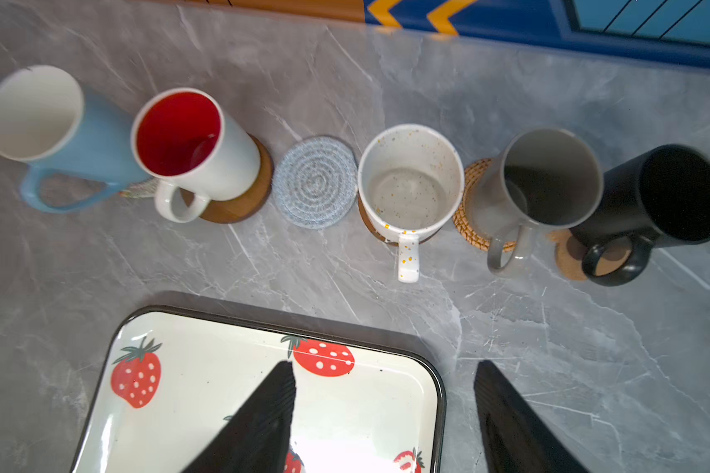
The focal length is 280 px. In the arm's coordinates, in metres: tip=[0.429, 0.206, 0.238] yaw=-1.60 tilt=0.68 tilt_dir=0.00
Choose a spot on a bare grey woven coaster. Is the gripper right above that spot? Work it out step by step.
Bare grey woven coaster: at (314, 181)
Where the gripper would land: (390, 308)
Offset right in the image ≈ -0.090 m
Offset up in the image ≈ 0.138 m
Image right, in the arm's axes = (cos(yaw), sin(yaw)) = (cos(-1.60), sin(-1.60)) = (-0.029, -1.000)
Image up, in the arm's axes = (-sin(yaw), cos(yaw)) = (1.000, -0.029)
Move = offset right × image right + offset up × image up = -0.090 × (-0.029, -1.000) + 0.138 × (1.000, -0.029) = (0.141, 0.086) m
Goal = tip + move = (0.429, 0.206) + (0.141, 0.086) = (0.570, 0.292) m
Length of the move = √(0.141² + 0.086²) = 0.165 m
Lined up (within 0.02 m)? 0.165 ≥ 0.02, so no
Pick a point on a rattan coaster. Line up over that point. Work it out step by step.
Rattan coaster: at (468, 221)
Where the gripper would land: (390, 308)
Offset right in the image ≈ 0.091 m
Offset up in the image ≈ 0.092 m
Image right, in the arm's axes = (cos(yaw), sin(yaw)) = (cos(-1.60), sin(-1.60)) = (-0.029, -1.000)
Image up, in the arm's axes = (-sin(yaw), cos(yaw)) = (1.000, -0.029)
Move = offset right × image right + offset up × image up = 0.091 × (-0.029, -1.000) + 0.092 × (1.000, -0.029) = (0.089, -0.094) m
Goal = tip + move = (0.429, 0.206) + (0.089, -0.094) = (0.518, 0.112) m
Length of the move = √(0.089² + (-0.094)²) = 0.129 m
Lined up to begin with (within 0.02 m)? 0.129 ≥ 0.02, so no
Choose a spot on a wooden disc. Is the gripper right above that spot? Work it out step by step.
Wooden disc: at (246, 203)
Where the gripper would land: (390, 308)
Offset right in the image ≈ -0.167 m
Offset up in the image ≈ 0.112 m
Image right, in the arm's axes = (cos(yaw), sin(yaw)) = (cos(-1.60), sin(-1.60)) = (-0.029, -1.000)
Image up, in the arm's axes = (-sin(yaw), cos(yaw)) = (1.000, -0.029)
Move = offset right × image right + offset up × image up = -0.167 × (-0.029, -1.000) + 0.112 × (1.000, -0.029) = (0.117, 0.164) m
Goal = tip + move = (0.429, 0.206) + (0.117, 0.164) = (0.546, 0.370) m
Length of the move = √(0.117² + 0.164²) = 0.201 m
Lined up (within 0.02 m)? 0.201 ≥ 0.02, so no
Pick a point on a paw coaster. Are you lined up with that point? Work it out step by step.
Paw coaster: at (565, 251)
Where the gripper would land: (390, 308)
Offset right in the image ≈ 0.201 m
Offset up in the image ≈ 0.059 m
Image right, in the arm's axes = (cos(yaw), sin(yaw)) = (cos(-1.60), sin(-1.60)) = (-0.029, -1.000)
Image up, in the arm's axes = (-sin(yaw), cos(yaw)) = (1.000, -0.029)
Move = offset right × image right + offset up × image up = 0.201 × (-0.029, -1.000) + 0.059 × (1.000, -0.029) = (0.053, -0.203) m
Goal = tip + move = (0.429, 0.206) + (0.053, -0.203) = (0.482, 0.003) m
Length of the move = √(0.053² + (-0.203)²) = 0.210 m
Lined up (within 0.02 m)? 0.210 ≥ 0.02, so no
